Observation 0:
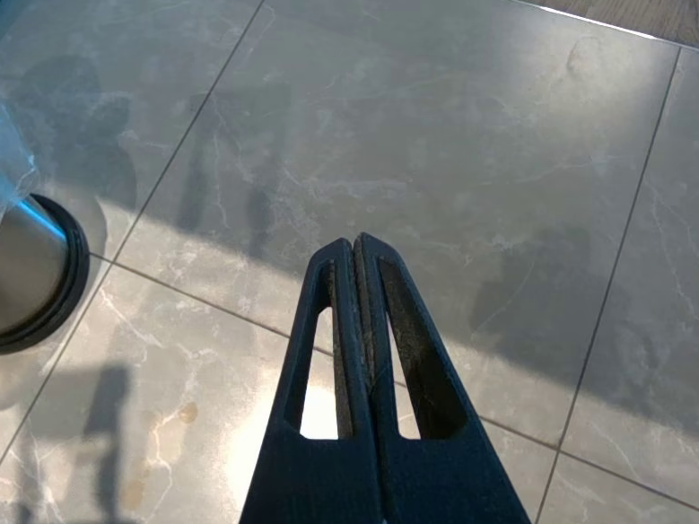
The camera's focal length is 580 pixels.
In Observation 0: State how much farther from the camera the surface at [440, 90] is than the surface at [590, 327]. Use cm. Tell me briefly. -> Around 11.9 centimetres deeper.
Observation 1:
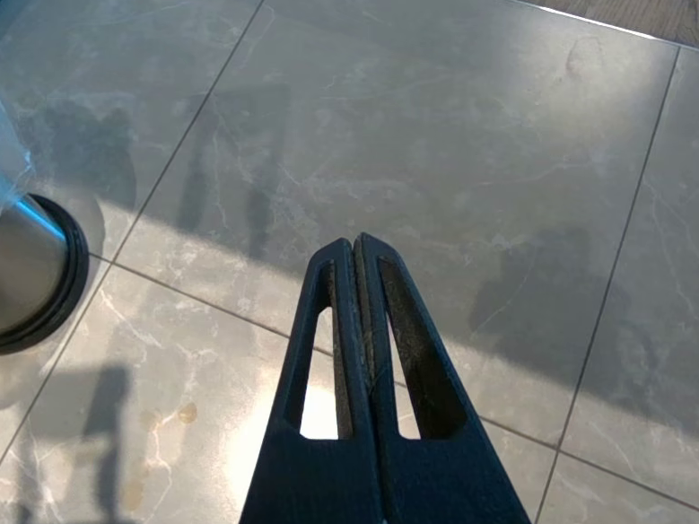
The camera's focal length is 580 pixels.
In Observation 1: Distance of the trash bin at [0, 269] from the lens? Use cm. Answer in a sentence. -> The trash bin at [0, 269] sits about 57.9 centimetres away.
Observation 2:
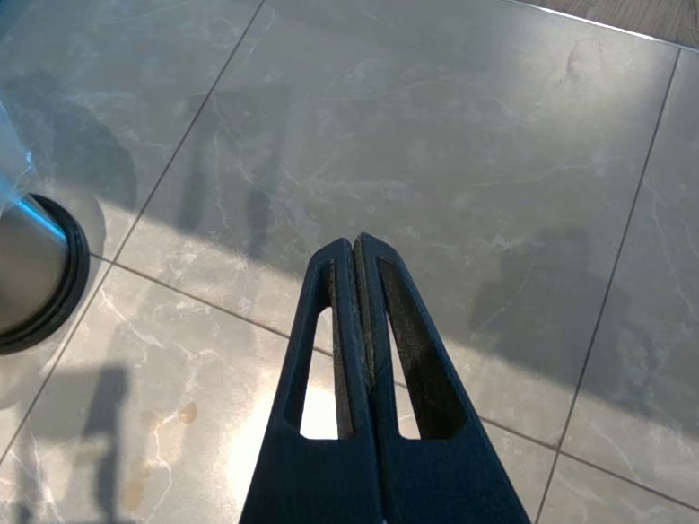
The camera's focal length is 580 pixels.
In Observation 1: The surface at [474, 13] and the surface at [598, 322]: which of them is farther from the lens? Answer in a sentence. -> That would be the surface at [474, 13].
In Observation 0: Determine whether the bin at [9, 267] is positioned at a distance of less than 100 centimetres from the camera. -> yes
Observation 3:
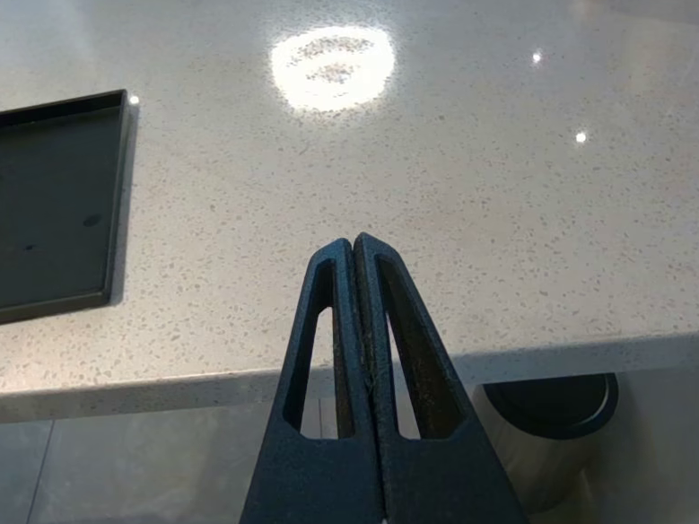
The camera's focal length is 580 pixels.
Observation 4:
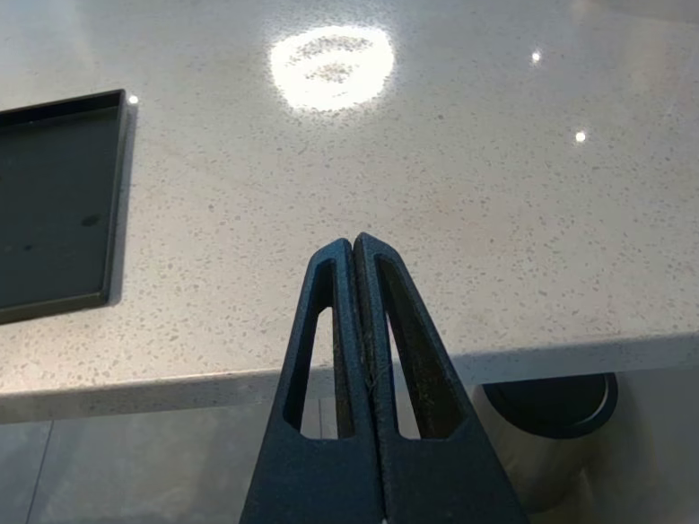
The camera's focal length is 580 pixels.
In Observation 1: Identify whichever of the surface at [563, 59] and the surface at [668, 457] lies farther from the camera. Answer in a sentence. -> The surface at [563, 59] is farther.
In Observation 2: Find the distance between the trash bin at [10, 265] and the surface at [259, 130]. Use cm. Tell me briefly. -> Around 35.5 centimetres, point to point.
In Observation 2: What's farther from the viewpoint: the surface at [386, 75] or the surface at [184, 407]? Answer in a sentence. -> That would be the surface at [386, 75].
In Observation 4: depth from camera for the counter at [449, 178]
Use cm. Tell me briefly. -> Depth: 42.2 centimetres.
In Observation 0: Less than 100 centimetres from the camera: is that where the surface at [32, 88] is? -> yes
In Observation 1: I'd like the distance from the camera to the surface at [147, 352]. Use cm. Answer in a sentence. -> I'd say 67.2 centimetres.
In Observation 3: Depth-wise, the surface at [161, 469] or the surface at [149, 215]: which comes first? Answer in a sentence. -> The surface at [149, 215] is in front.
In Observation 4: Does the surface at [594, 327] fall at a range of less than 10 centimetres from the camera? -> no
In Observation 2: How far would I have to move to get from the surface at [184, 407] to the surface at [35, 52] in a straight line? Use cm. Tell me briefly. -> Looks like 57.9 centimetres.
